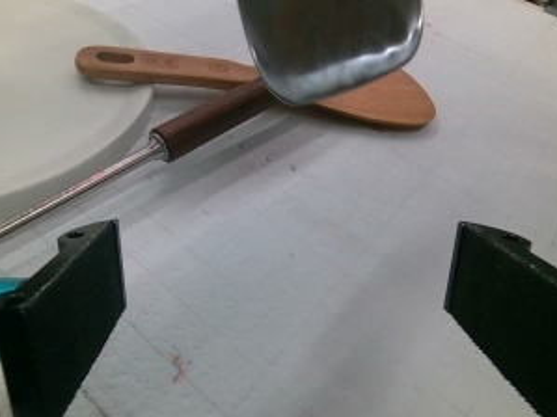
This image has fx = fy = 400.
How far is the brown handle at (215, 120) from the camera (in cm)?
18.8
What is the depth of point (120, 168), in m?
0.176
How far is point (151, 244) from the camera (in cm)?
16.9
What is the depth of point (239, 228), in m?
0.182
